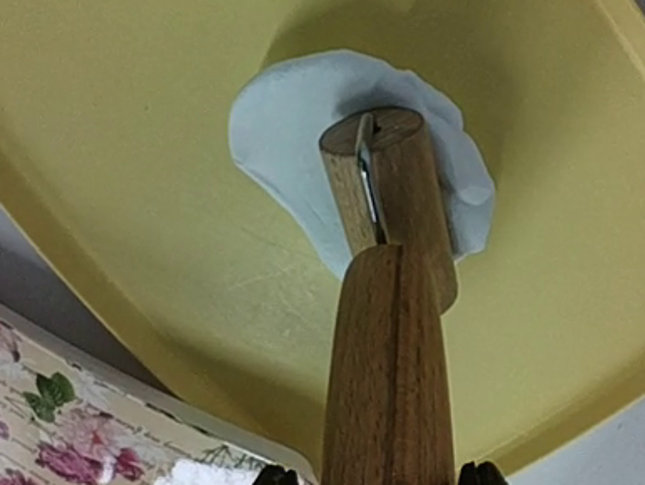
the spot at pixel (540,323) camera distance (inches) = 8.0
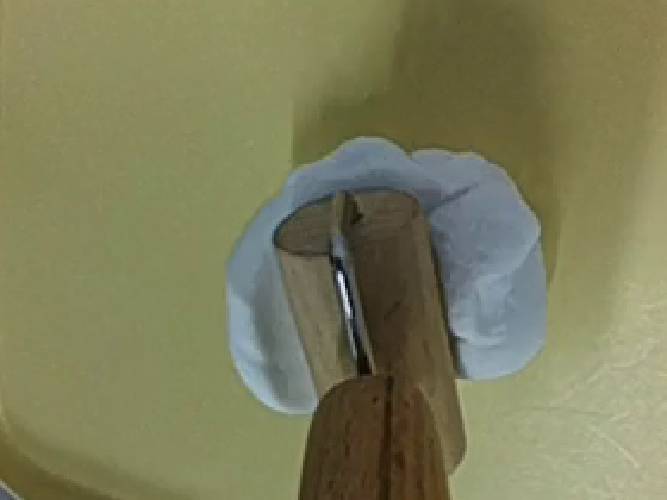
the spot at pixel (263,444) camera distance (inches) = 9.4
